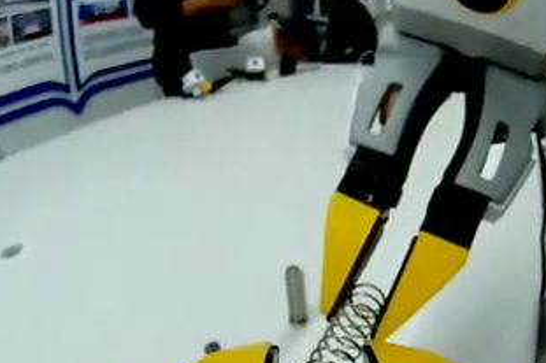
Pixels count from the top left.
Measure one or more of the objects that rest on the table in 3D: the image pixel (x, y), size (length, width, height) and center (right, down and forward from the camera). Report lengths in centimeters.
grey metal cylinder: [294, 276]; [1.6, 0.6, 5.5]; [1.8, 9.7, 29.3] cm

